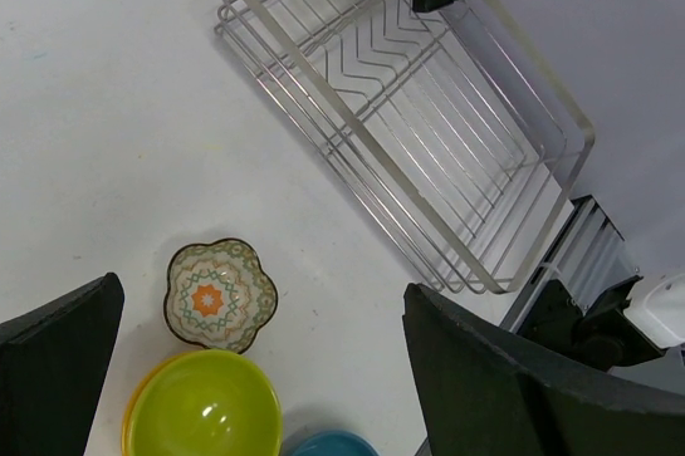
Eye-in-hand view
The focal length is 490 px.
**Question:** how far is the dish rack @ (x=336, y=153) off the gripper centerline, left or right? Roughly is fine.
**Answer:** For the dish rack @ (x=336, y=153): 6 centimetres to the right.

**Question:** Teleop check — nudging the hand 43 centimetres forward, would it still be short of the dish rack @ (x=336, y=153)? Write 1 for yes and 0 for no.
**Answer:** 0

